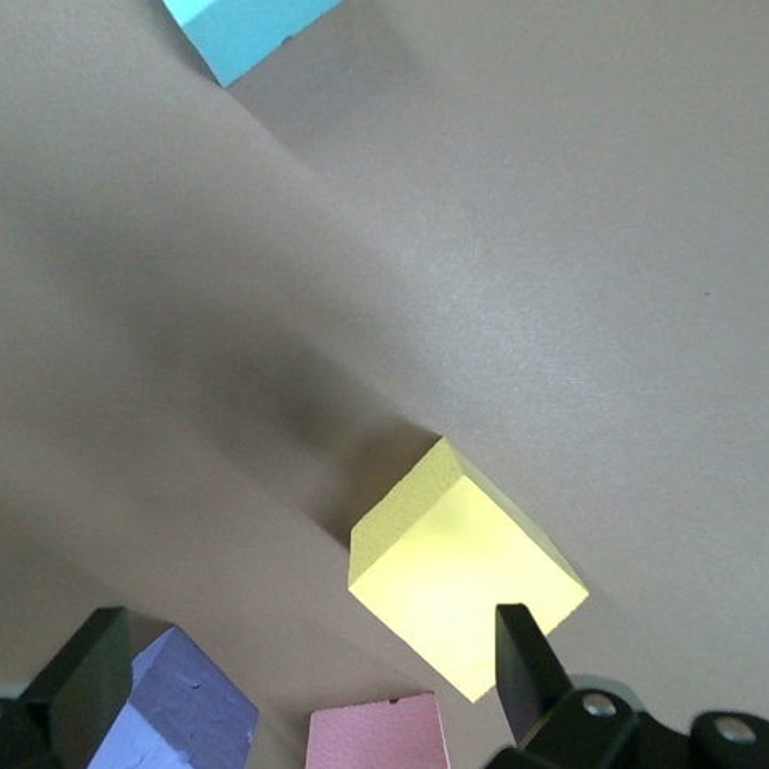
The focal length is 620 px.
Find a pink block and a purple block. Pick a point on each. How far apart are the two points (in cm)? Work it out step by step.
Pink block: pixel (391, 732), depth ≈ 26.2 cm
Purple block: pixel (185, 716), depth ≈ 24.8 cm
Difference in the image plane ≈ 8.5 cm
Depth difference = 26.2 - 24.8 = 1.4 cm
Straight-line distance = √(difference in the image plane² + depth difference²) = √(8.5² + 1.4²) = 8.6 cm
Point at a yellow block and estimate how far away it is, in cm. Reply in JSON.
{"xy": [444, 551], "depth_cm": 21.3}
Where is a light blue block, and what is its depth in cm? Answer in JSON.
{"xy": [234, 32], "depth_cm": 21.7}
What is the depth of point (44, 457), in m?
0.272
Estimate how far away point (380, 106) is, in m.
0.249
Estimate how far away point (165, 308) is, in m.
0.262
